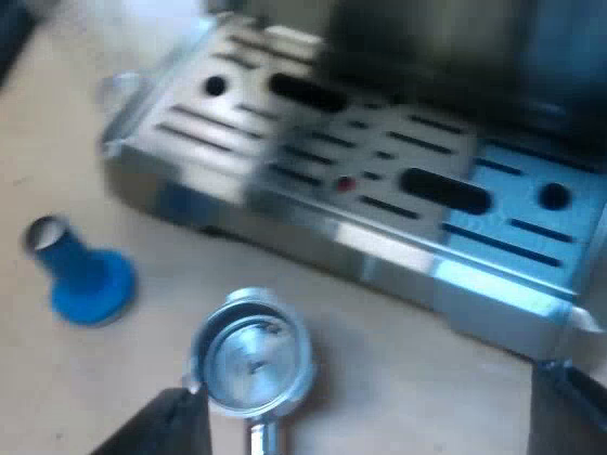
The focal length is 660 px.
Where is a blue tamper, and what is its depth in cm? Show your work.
Pixel: (81, 276)
Opposite edges: (25, 245), (128, 308)
Size in pixels = sqrt((128 - 25)^2 + (308 - 245)^2) = 121 px
True size: about 7.2 cm
Distance from the camera = focal length * true size / size in pixels = 660 * 7.2 / 121 = 39.3 cm
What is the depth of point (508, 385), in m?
0.373
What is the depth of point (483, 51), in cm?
38.2
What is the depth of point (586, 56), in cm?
35.6
